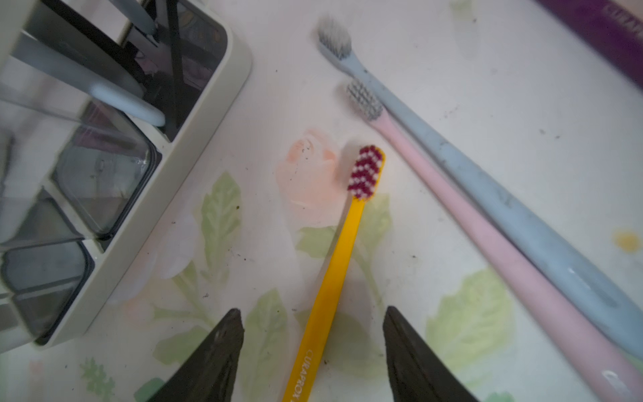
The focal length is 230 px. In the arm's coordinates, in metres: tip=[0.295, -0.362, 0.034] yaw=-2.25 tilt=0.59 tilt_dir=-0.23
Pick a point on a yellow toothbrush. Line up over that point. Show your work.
Yellow toothbrush: pixel (334, 275)
Spot straight below the gripper: (324, 305)
Error right in the picture ≈ 0.005 m
Error up in the picture ≈ 0.013 m
Picture right, in the arm's axes = (cos(yaw), sin(yaw)) = (cos(-2.25), sin(-2.25)) = (-0.628, -0.778)
Picture up, in the arm's axes = (-sin(yaw), cos(yaw)) = (0.778, -0.628)
Move = error right × picture right + error up × picture up = 0.005 × (-0.628, -0.778) + 0.013 × (0.778, -0.628) = (0.007, -0.012) m
Goal = tip + move = (0.295, -0.362) + (0.007, -0.012) = (0.302, -0.374) m
Distance to move = √(0.007² + (-0.012)²) = 0.014 m
Lined up before the move (within 0.02 m)? 0.014 < 0.02, so yes
